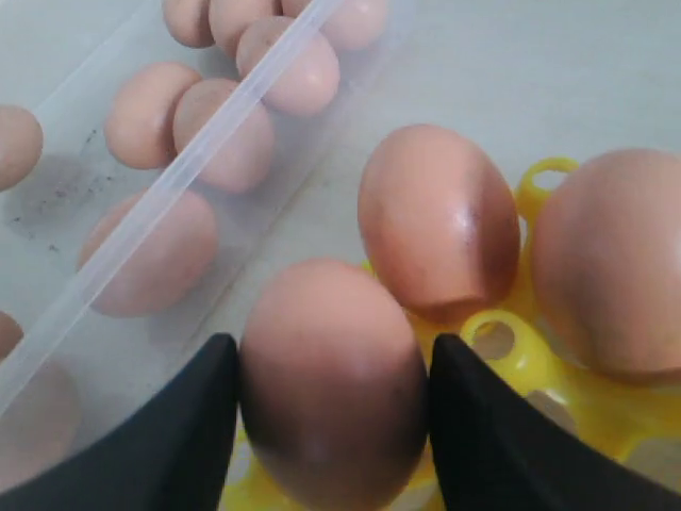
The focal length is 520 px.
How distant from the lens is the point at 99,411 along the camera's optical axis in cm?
19.7

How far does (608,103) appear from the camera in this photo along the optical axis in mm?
207

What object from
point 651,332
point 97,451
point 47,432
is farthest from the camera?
point 47,432

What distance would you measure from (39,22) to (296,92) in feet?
0.741

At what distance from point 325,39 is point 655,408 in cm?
17.8

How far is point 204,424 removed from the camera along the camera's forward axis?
0.088 metres

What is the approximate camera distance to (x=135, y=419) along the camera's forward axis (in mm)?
81

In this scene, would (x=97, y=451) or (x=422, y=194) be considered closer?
(x=97, y=451)

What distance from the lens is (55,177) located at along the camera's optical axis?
12.18 inches

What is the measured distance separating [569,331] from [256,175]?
0.459 feet

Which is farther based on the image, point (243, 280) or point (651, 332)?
point (243, 280)

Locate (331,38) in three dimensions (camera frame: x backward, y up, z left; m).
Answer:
(-0.226, 0.083, 0.003)

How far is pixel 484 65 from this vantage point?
245 millimetres

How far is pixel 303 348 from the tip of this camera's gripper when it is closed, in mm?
24

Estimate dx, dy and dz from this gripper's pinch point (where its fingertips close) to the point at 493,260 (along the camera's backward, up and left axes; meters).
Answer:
(-0.013, 0.025, -0.040)

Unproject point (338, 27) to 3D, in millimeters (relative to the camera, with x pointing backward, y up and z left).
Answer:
(-226, 89, 0)

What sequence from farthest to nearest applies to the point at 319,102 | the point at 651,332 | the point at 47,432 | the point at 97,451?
the point at 319,102, the point at 47,432, the point at 651,332, the point at 97,451

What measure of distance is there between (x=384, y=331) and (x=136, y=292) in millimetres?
113

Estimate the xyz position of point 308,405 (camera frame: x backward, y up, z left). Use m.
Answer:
(-0.096, -0.031, 0.006)

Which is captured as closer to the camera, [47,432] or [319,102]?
[47,432]

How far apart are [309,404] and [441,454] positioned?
0.111 ft

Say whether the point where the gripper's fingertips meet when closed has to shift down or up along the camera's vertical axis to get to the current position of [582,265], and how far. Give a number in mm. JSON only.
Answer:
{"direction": "up", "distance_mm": 25}

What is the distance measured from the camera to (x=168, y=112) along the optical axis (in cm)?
24.3

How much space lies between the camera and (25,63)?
1.117 ft

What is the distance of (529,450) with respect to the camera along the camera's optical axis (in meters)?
0.074

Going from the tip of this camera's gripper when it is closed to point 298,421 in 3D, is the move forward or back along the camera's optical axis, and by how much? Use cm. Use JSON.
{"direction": "back", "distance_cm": 2.3}
